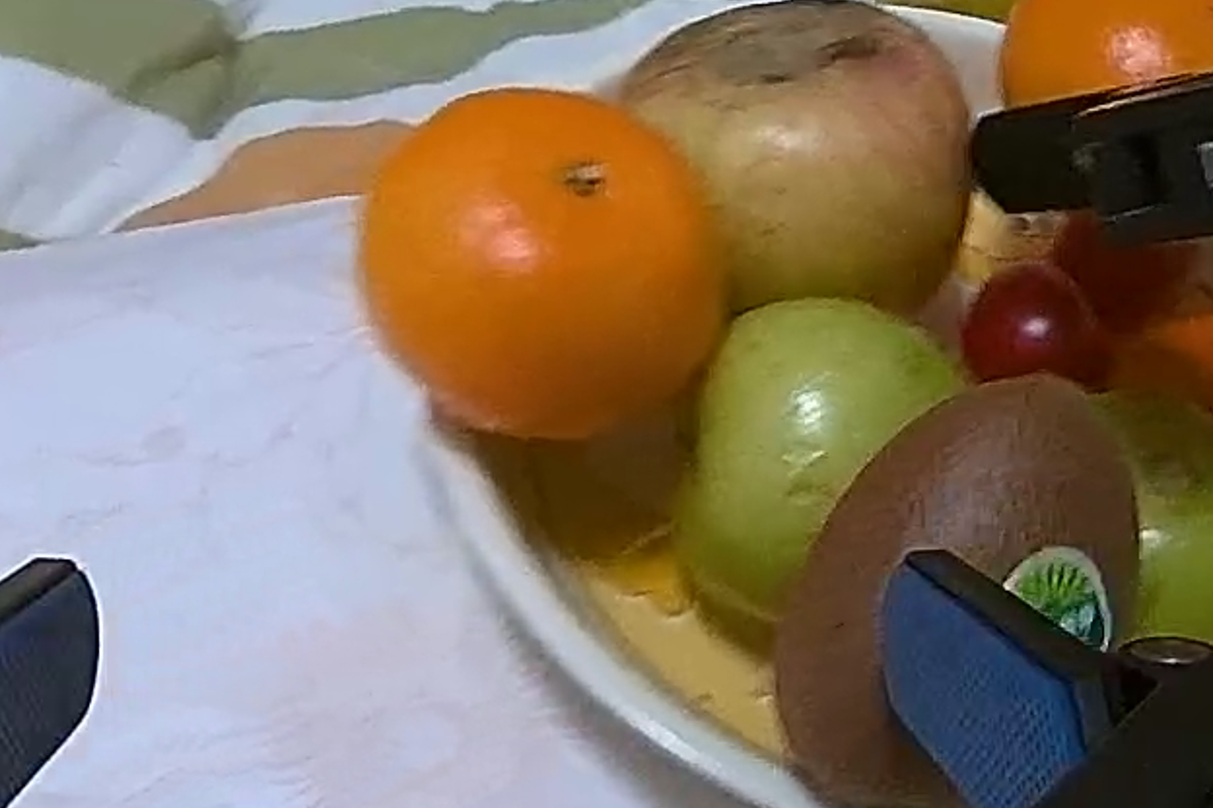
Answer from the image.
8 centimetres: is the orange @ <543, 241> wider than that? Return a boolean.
false
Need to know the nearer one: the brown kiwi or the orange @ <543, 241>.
the brown kiwi
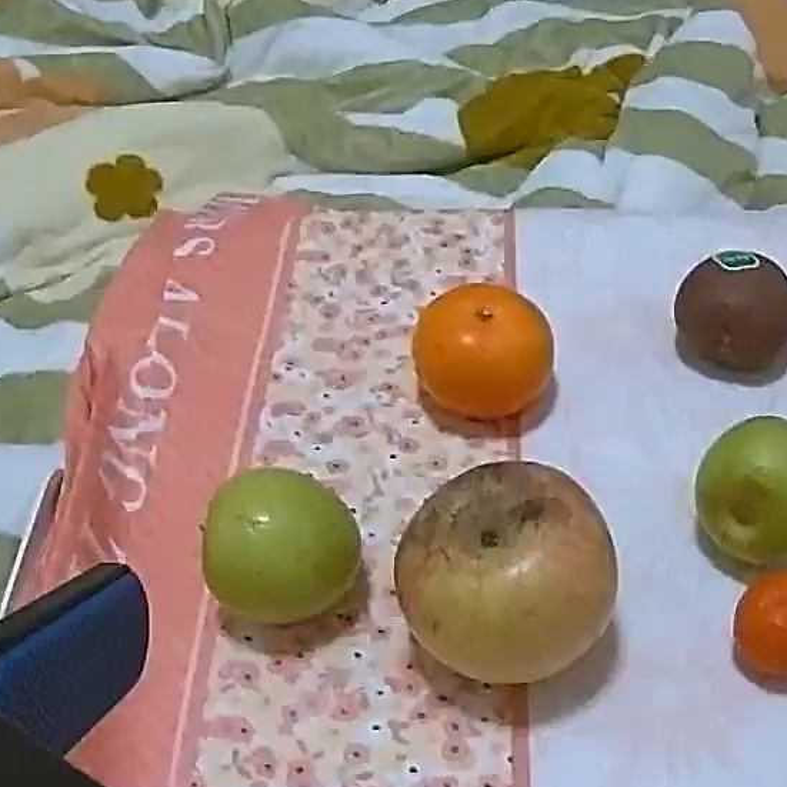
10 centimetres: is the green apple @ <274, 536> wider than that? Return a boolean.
false
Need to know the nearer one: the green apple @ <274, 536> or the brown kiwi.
the green apple
